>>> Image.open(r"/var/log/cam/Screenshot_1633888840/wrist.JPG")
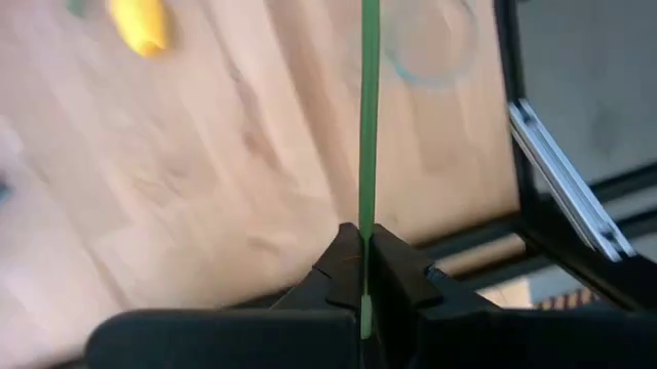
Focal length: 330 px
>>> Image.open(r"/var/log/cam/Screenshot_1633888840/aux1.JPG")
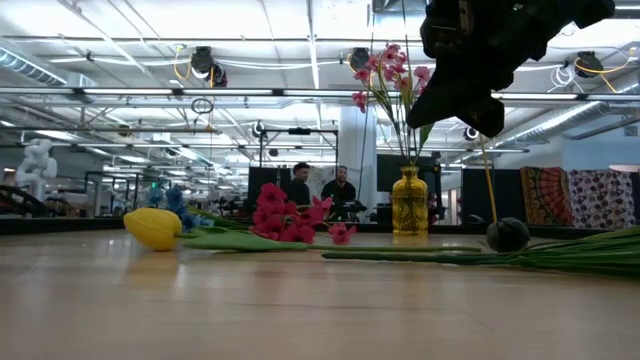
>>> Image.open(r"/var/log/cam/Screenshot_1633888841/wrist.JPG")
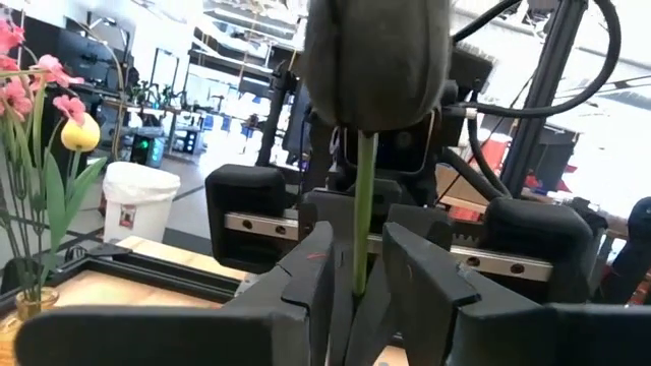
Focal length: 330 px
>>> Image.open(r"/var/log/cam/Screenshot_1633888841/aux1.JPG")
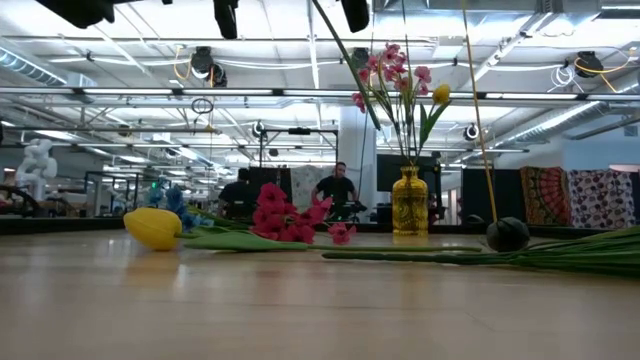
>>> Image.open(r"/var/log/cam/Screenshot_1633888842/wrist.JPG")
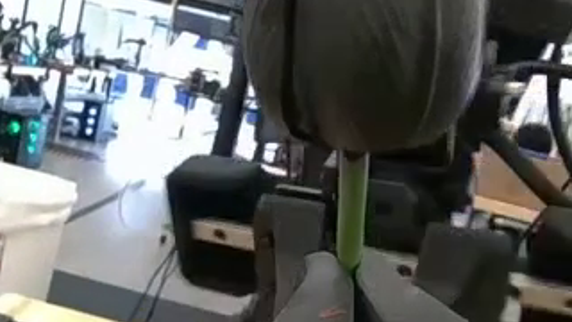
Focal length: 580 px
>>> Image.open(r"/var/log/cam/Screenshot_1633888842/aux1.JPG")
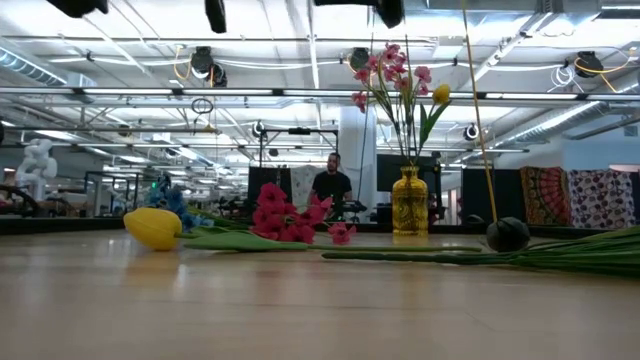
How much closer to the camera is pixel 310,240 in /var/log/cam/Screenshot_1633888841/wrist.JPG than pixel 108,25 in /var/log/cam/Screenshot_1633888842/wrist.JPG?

5196 millimeters

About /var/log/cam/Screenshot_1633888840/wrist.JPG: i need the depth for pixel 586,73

307 millimeters

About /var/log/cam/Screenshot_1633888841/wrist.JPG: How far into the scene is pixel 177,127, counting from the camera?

5090 millimeters

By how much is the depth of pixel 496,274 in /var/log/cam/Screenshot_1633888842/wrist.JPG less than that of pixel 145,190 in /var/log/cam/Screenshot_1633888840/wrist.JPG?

113 millimeters

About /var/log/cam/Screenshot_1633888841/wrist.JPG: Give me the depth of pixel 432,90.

75 millimeters

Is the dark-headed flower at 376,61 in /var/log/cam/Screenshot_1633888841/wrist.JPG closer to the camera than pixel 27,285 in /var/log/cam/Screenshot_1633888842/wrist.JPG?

yes

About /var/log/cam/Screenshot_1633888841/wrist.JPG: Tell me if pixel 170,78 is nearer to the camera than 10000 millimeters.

yes

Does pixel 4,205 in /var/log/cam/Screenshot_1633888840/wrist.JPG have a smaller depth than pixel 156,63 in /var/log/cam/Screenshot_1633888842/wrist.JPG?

yes

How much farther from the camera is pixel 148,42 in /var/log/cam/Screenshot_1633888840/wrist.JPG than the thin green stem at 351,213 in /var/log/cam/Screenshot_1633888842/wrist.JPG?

137 millimeters

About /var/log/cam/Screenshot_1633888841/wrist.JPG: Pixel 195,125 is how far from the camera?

5124 millimeters

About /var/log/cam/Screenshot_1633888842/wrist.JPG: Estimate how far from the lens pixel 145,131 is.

5353 millimeters

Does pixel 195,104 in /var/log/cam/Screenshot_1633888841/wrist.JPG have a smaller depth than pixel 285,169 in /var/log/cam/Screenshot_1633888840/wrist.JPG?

no

